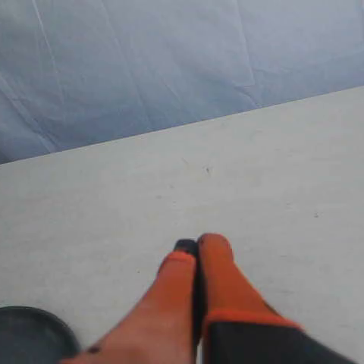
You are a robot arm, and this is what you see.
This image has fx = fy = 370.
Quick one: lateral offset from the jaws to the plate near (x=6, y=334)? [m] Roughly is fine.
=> Close to 0.18 m to the left.
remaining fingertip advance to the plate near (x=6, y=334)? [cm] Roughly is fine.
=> The plate near (x=6, y=334): 19 cm.
